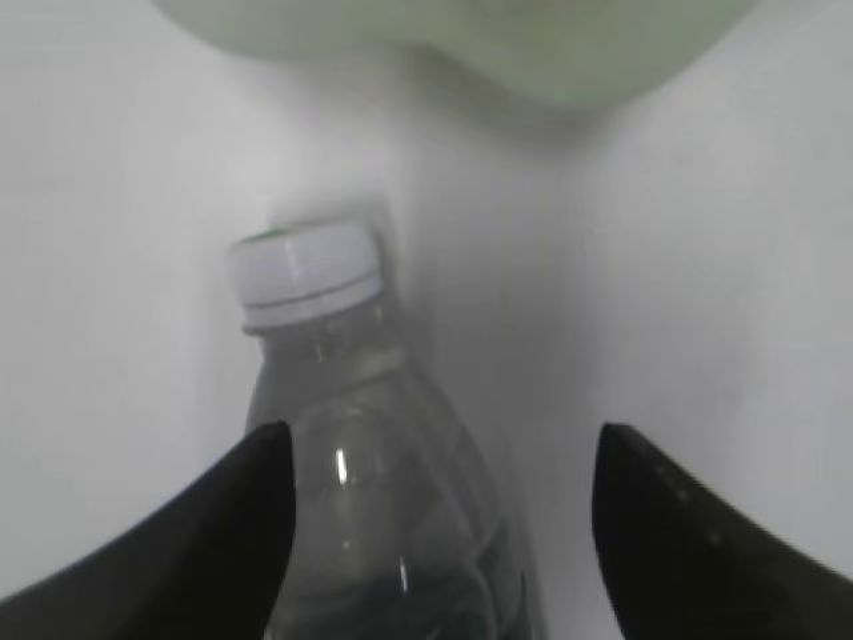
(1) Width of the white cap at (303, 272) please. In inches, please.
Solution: About 0.9 inches.
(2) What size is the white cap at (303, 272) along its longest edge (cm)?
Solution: Approximately 3.6 centimetres.
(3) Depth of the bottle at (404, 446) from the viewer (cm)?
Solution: The bottle at (404, 446) sits about 16.4 centimetres away.
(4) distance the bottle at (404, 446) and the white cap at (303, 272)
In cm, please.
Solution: About 5.0 centimetres apart.
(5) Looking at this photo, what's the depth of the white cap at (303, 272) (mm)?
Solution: Roughly 155 millimetres from the viewpoint.
